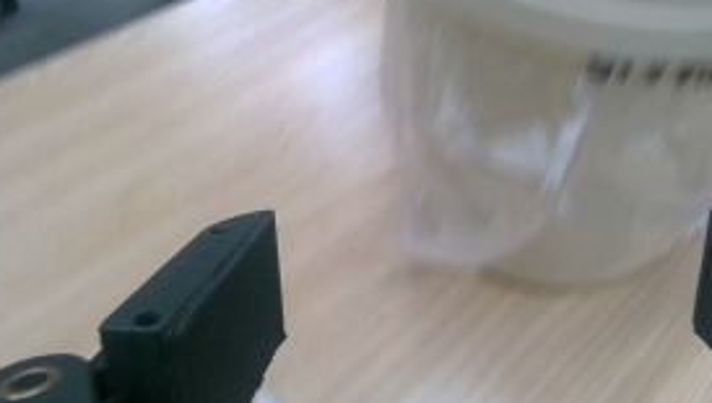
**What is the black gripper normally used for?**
It is normally used for grasping and holding objects.

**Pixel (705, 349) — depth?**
around 21.9 centimeters

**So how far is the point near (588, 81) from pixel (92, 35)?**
around 168.5 centimeters

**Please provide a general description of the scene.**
A pale, blurry, translucent container with a whitish rim stands on a light wood-grain surface. Black gripper parts are visible at the lower left and at the right edge. A dark area occupies the upper left corner.

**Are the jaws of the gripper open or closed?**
The jaws of the gripper are open.

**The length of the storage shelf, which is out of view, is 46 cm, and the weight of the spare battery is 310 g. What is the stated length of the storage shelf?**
46 cm.

